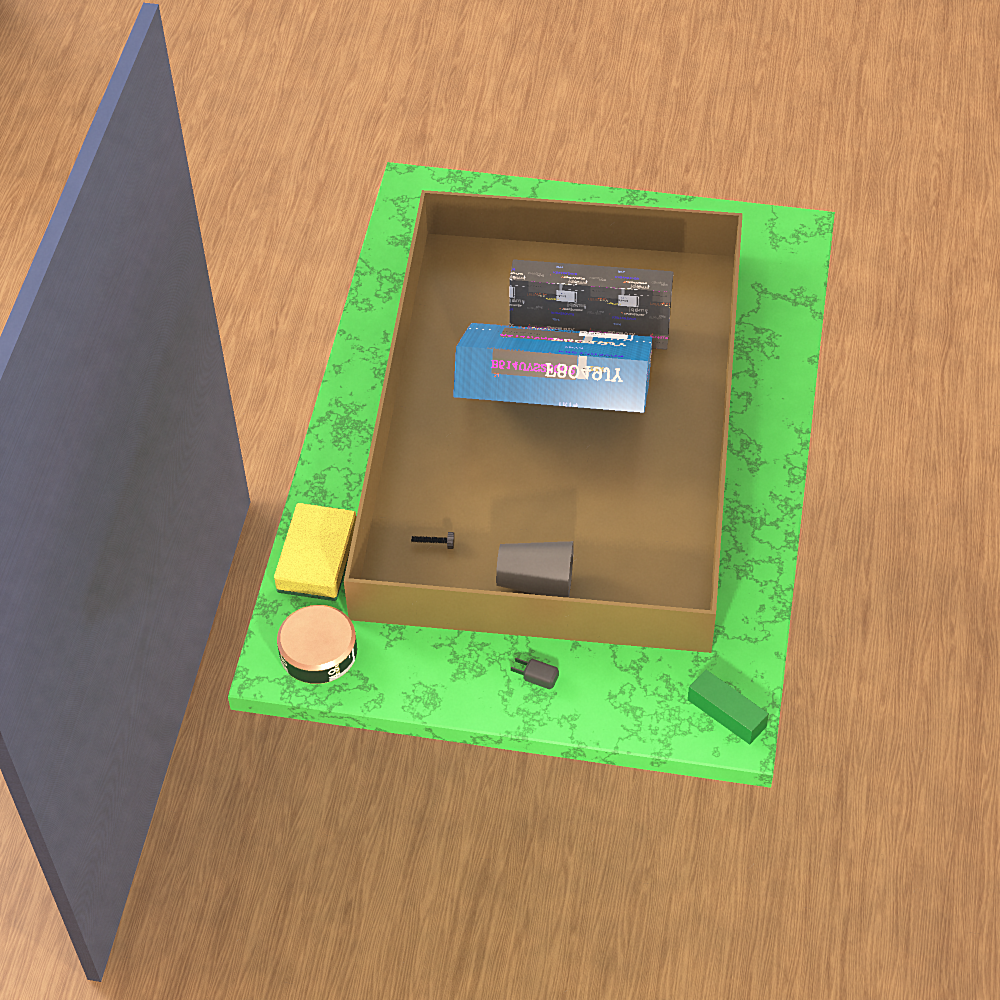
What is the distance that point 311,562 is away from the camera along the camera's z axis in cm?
230.0

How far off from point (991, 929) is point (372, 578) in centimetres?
116.5

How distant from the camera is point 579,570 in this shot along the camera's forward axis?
232.1 centimetres

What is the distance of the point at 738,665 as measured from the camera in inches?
88.39

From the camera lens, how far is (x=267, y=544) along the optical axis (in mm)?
3365

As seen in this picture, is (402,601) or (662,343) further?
(662,343)

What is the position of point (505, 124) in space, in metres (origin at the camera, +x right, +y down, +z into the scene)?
(0.011, -0.718, 3.958)

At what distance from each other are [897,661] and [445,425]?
1.074m

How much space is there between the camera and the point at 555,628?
2.253 meters

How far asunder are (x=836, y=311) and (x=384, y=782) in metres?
1.212

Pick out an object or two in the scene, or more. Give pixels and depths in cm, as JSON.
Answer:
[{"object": "cup", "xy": [536, 567], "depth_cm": 225.4}, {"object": "box", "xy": [553, 367], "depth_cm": 234.2}]

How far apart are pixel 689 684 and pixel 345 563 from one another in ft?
1.342

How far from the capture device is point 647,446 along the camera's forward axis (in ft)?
7.963

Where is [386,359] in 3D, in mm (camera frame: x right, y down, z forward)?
(-138, -171, 2519)

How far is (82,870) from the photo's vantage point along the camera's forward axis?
9.028 feet

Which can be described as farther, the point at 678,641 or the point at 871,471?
the point at 871,471

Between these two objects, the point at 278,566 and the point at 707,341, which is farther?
the point at 707,341

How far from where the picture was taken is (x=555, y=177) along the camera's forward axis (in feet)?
12.693
